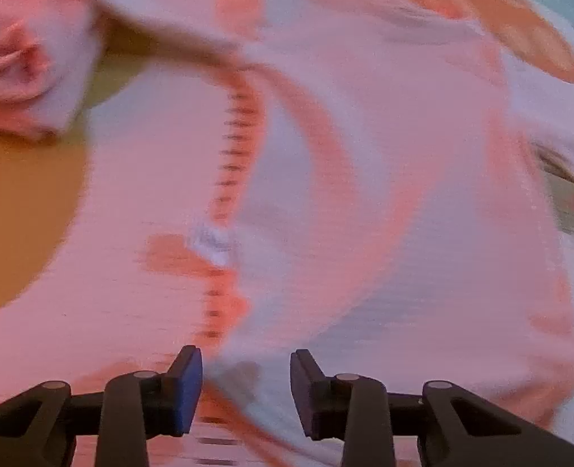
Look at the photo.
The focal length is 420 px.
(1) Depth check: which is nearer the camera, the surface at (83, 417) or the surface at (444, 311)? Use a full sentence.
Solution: Between the surface at (83, 417) and the surface at (444, 311), the one closer to the camera is the surface at (83, 417).
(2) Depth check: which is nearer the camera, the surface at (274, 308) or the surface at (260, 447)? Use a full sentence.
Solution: Between the surface at (274, 308) and the surface at (260, 447), the one closer to the camera is the surface at (260, 447).
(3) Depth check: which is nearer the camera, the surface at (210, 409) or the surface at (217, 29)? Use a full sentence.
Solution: Between the surface at (210, 409) and the surface at (217, 29), the one closer to the camera is the surface at (210, 409).
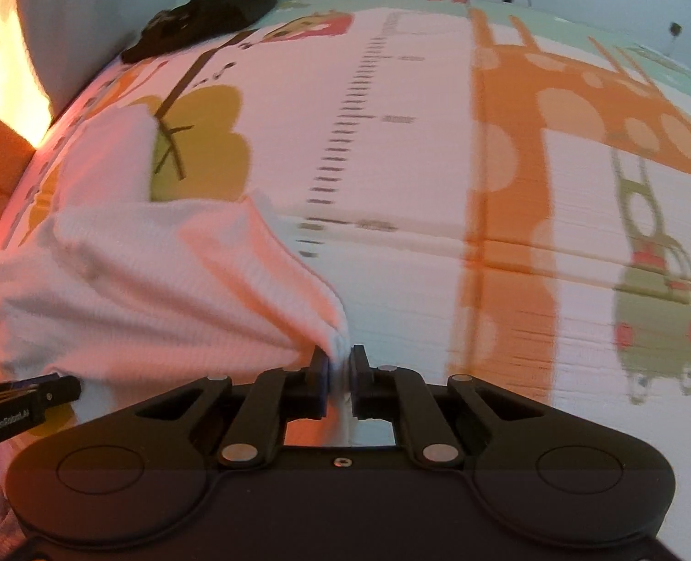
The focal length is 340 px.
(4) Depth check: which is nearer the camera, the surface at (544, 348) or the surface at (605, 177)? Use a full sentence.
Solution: Between the surface at (544, 348) and the surface at (605, 177), the one closer to the camera is the surface at (544, 348).
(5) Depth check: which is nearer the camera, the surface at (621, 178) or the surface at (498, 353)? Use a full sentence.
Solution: Between the surface at (621, 178) and the surface at (498, 353), the one closer to the camera is the surface at (498, 353).
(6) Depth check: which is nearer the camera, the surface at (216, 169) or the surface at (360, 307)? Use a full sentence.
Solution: Between the surface at (216, 169) and the surface at (360, 307), the one closer to the camera is the surface at (360, 307).
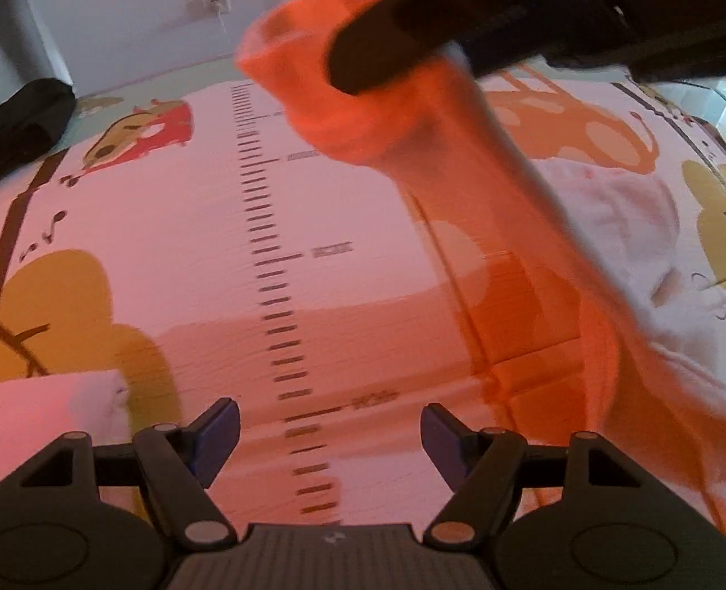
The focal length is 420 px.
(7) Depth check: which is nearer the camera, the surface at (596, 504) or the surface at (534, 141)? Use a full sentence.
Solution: Between the surface at (596, 504) and the surface at (534, 141), the one closer to the camera is the surface at (596, 504).
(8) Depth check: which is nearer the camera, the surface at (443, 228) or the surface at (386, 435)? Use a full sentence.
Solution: Between the surface at (443, 228) and the surface at (386, 435), the one closer to the camera is the surface at (386, 435).
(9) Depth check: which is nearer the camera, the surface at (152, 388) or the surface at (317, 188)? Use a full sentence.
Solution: Between the surface at (152, 388) and the surface at (317, 188), the one closer to the camera is the surface at (152, 388).
